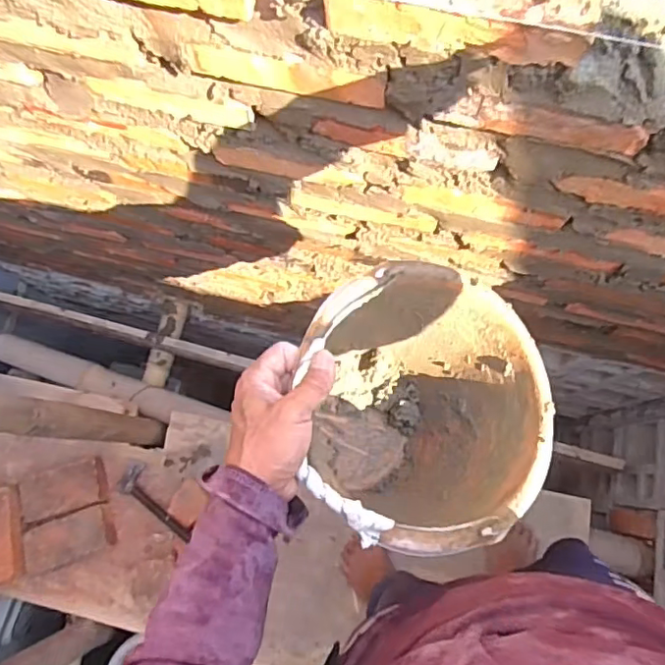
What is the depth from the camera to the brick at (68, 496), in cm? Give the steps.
Opposite edges: (19, 505), (106, 476)
Real size across the view ≈ 20.2 cm
Size in the image = √((106 - 19)² + (505 - 476)²) = 92 px
Focal length ≈ 570 px
Distance from the camera = focal length × real size / size in the image = 570 × 20.2 / 92 = 125.2 cm
